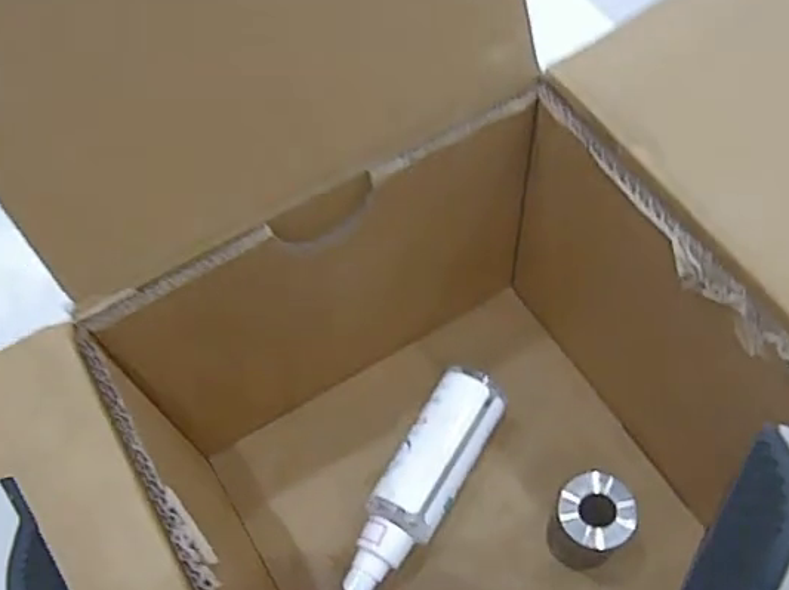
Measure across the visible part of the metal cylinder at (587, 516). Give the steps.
Real size: about 3.8 cm
Edge pixels: (563, 486), (614, 550)
Apparent size = sqrt((614 - 563)^2 + (550 - 486)^2) = 82 px
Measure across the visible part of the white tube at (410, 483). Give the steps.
Real size: about 3.8 cm
Edge pixels: (386, 469), (449, 507)
Apparent size = sqrt((449 - 386)^2 + (507 - 469)^2) = 74 px
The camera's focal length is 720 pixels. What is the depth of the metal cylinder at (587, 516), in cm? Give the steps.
Depth = focal length * real size / apparent size = 720 * 3.8 / 82 = 33.4 cm
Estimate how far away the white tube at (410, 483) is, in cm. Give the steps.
Depth = focal length * real size / apparent size = 720 * 3.8 / 74 = 37.0 cm
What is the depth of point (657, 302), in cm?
32.4
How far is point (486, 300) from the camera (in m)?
0.449
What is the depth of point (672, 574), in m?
0.380
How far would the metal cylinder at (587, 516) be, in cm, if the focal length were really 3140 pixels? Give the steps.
Depth = focal length * real size / apparent size = 3140 * 3.8 / 82 = 145.5 cm
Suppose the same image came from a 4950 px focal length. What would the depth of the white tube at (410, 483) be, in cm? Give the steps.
Depth = focal length * real size / apparent size = 4950 * 3.8 / 74 = 254.2 cm
